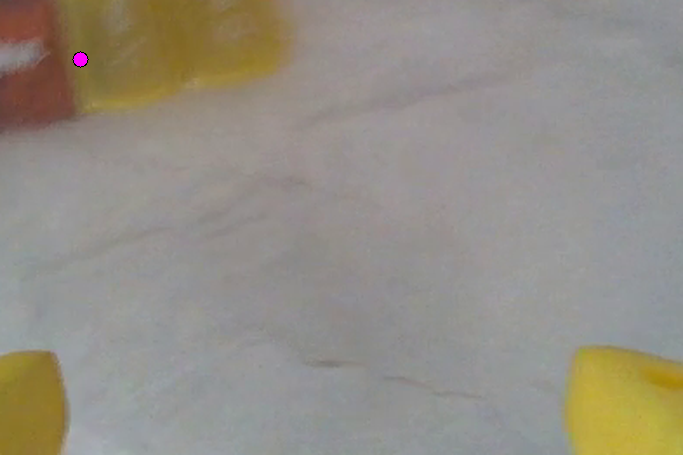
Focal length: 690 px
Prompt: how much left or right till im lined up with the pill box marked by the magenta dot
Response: Probably 6.5cm to the left.

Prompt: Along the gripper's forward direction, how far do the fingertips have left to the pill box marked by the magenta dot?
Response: Looks like 11.0cm.

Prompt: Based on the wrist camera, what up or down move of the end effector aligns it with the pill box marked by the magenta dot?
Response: It's 0.6cm up.

